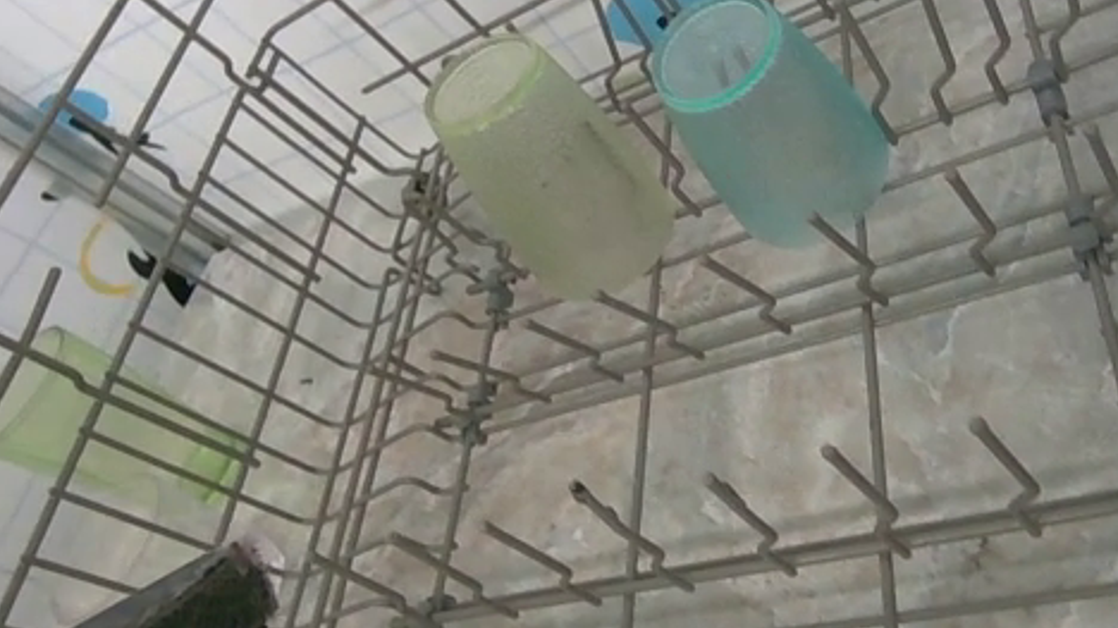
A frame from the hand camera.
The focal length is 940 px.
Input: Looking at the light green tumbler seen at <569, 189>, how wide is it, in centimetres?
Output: 7.0 cm
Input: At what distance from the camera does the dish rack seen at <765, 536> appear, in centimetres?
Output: 38.6 cm
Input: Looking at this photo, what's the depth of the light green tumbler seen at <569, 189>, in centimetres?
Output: 40.7 cm
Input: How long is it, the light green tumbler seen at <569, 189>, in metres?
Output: 0.133 m
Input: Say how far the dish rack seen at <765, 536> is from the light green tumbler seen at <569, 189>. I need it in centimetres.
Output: 16.8 cm
